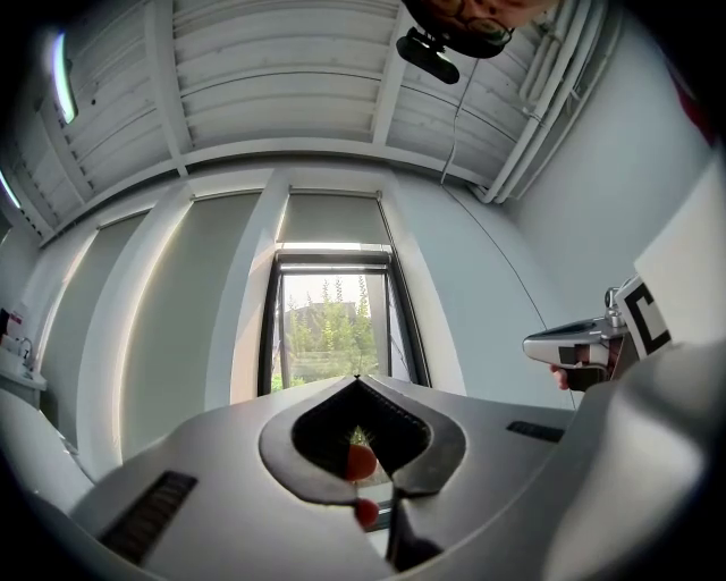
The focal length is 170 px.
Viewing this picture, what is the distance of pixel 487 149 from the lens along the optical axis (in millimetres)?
1225

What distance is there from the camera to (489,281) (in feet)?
2.647

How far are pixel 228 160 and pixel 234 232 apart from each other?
0.889 meters

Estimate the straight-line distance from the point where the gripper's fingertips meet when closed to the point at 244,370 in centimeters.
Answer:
61.0

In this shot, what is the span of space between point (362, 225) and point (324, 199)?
0.414 m

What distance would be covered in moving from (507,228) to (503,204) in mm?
648

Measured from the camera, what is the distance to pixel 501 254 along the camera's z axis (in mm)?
988

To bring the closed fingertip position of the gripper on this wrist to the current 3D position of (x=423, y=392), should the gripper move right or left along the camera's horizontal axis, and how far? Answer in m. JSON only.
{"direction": "right", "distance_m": 0.025}

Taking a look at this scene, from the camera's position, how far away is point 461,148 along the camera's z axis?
1242 millimetres

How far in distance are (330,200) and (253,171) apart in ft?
2.156

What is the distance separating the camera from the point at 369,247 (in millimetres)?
1094

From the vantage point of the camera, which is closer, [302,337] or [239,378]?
[239,378]

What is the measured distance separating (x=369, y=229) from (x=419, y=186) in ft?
2.038

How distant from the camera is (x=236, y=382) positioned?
0.422 m

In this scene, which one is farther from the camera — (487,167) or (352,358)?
(487,167)

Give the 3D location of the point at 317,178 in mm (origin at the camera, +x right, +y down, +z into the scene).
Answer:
(-353, -882, 1193)

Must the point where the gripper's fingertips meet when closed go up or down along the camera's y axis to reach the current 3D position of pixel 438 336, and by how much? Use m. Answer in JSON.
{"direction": "down", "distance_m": 0.144}

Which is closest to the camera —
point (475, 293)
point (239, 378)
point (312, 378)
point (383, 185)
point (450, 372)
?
point (239, 378)

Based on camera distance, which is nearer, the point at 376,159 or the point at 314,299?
the point at 314,299

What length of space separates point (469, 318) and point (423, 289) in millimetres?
245

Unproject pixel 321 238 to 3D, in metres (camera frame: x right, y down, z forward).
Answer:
(-0.251, -0.321, 1.030)

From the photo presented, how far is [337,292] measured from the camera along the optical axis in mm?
1093

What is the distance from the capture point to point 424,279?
78.6 cm

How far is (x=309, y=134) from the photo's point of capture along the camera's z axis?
3.483ft

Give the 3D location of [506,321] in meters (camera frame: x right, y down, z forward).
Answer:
(0.709, 0.154, 0.689)

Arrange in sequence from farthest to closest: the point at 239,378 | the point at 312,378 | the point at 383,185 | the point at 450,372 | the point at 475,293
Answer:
the point at 383,185
the point at 312,378
the point at 475,293
the point at 450,372
the point at 239,378

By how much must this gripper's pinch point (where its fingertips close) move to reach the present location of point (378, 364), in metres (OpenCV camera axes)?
(0.100, 0.438, 0.964)
